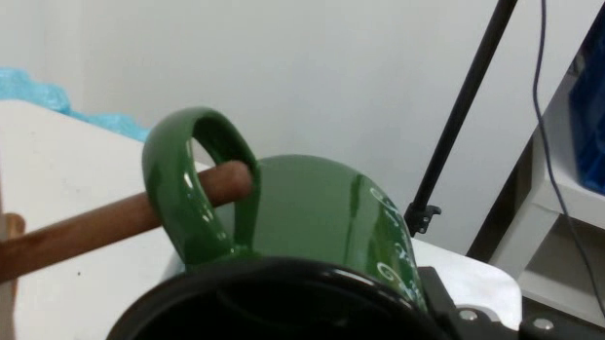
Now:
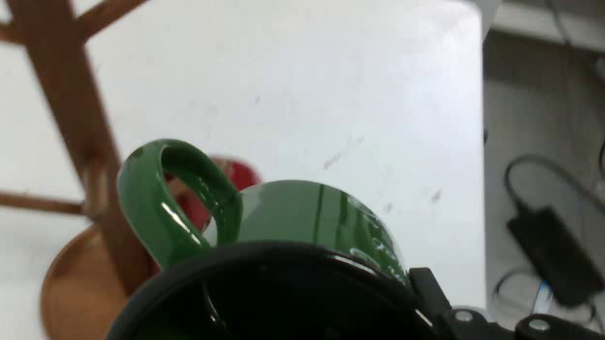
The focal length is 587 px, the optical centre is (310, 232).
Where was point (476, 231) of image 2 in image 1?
out of view
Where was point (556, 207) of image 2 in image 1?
out of view
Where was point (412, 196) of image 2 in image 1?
out of view
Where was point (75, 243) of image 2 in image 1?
out of view
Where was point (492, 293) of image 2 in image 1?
out of view
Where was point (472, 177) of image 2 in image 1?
out of view
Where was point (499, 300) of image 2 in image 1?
out of view
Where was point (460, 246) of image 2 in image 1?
out of view
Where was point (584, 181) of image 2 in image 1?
out of view
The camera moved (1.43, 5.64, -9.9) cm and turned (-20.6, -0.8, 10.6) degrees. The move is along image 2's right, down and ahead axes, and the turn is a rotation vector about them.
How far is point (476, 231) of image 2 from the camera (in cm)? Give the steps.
In image 1: out of view, so can't triangulate
Estimated depth ≈ 51.0 cm
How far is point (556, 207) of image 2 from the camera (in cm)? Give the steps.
In image 1: out of view, so can't triangulate
Estimated depth ≈ 116.4 cm
